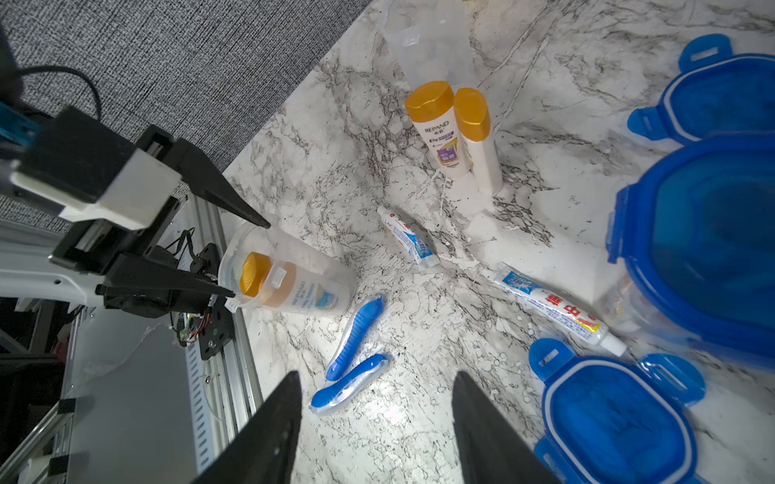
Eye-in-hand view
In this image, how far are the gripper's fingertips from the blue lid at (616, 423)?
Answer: 22.3 cm
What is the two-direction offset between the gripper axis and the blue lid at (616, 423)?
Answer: right 17.7 cm; down 12.0 cm
